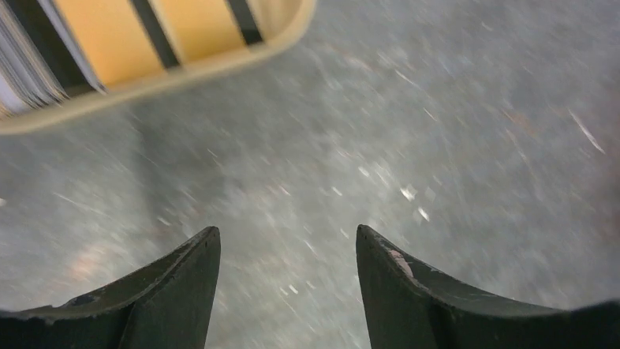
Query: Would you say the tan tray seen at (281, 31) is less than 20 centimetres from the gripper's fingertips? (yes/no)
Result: yes
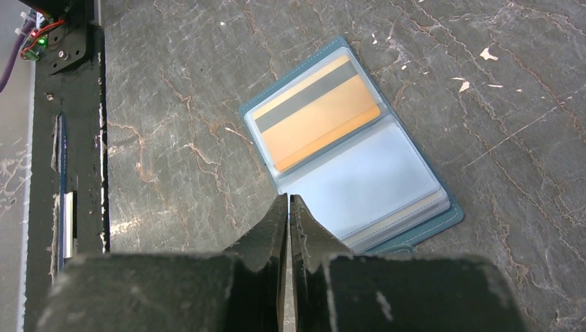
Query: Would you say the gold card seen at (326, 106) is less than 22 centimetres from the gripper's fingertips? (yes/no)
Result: yes
